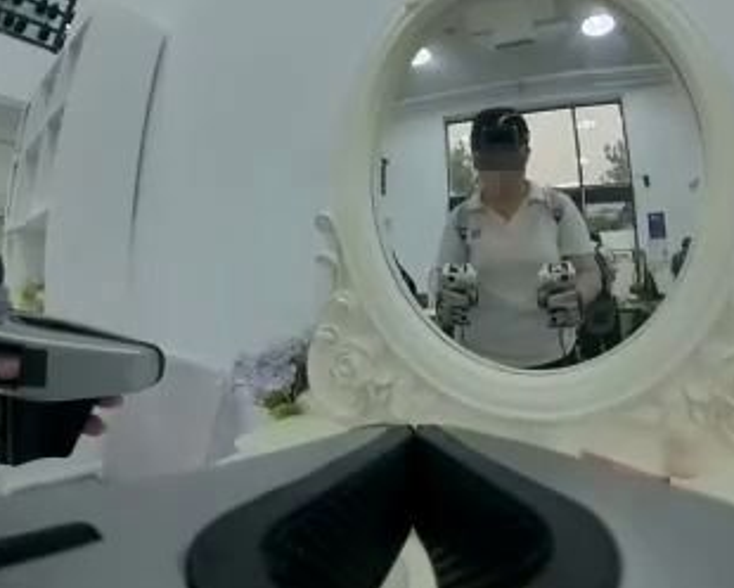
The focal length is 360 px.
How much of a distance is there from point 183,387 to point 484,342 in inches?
26.10

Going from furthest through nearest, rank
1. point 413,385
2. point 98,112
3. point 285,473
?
1. point 98,112
2. point 413,385
3. point 285,473

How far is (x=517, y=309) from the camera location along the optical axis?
436mm

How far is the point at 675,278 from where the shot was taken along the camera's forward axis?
0.336 metres

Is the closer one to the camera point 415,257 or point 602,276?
point 602,276

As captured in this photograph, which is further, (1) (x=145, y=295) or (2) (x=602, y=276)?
(1) (x=145, y=295)

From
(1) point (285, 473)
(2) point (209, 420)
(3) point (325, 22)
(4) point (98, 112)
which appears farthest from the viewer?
(4) point (98, 112)

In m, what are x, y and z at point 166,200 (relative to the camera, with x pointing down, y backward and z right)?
(-0.239, -0.888, -0.540)

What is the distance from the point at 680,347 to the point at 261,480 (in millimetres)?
429

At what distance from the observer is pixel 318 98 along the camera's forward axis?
1.949 ft

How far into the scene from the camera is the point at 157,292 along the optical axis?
0.906 metres

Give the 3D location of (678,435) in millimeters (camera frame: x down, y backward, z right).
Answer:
(166, -300, 334)

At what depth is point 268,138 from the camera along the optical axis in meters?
0.666

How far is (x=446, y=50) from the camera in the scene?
0.463 m

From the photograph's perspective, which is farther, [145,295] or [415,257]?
[145,295]

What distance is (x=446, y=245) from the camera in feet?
1.572

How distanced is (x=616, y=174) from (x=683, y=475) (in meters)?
0.361

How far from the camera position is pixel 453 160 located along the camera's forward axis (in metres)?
0.471

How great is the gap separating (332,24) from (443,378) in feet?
2.153

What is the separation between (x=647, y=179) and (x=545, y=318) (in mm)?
222

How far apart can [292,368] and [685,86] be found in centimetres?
69.5

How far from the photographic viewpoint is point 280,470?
0.251ft

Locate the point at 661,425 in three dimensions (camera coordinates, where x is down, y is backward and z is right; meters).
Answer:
(0.161, -0.323, 0.330)
